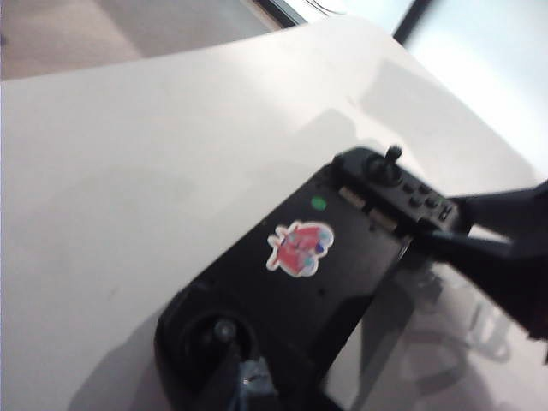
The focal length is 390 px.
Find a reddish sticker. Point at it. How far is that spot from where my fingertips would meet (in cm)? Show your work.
Where the fingertips would meet: pixel (243, 362), depth ≈ 9.5 cm
Reddish sticker: pixel (300, 244), depth ≈ 23.3 cm
Ahead = object depth - fingertip depth = 23.3 - 9.5 = 13.8 cm
Right of the fingertips ≈ 2.1 cm
Down from the fingertips ≈ -1.5 cm
Straight-line distance = √(ahead² + right² + down²) = √(13.8² + 2.1² + (-1.5)²) = 14.0 cm
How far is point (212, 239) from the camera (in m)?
0.249
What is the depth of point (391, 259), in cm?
24.9
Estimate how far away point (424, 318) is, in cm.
27.0
